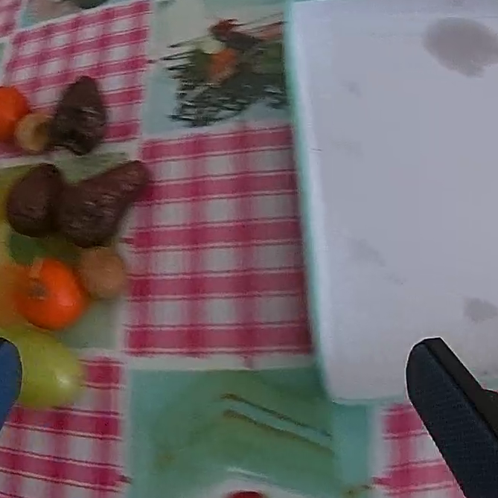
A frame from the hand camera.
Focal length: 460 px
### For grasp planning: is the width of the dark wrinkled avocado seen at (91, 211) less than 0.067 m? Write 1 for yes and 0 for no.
1

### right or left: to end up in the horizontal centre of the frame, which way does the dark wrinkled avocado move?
Right

